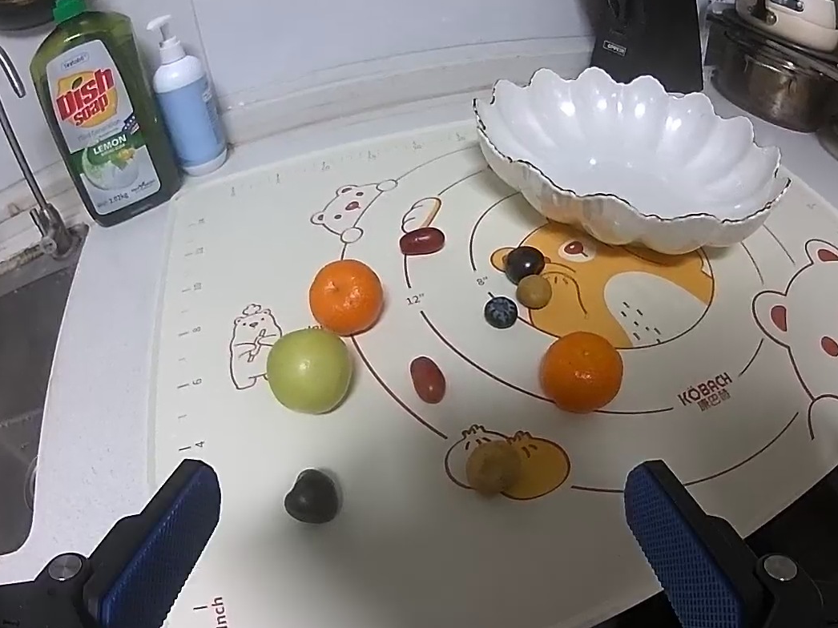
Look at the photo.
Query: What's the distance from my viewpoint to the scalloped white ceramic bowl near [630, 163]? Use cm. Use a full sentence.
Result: From the lens, the scalloped white ceramic bowl near [630, 163] is about 45 centimeters away.
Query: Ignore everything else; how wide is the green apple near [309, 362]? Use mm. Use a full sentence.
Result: The green apple near [309, 362] is approximately 47 millimeters in width.
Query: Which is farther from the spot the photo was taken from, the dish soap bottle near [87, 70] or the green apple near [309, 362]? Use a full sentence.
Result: Measured from the camera, the farther of the dish soap bottle near [87, 70] and the green apple near [309, 362] is the dish soap bottle.
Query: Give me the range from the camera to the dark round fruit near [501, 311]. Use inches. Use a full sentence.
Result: The dark round fruit near [501, 311] sits 12 inches from the camera.
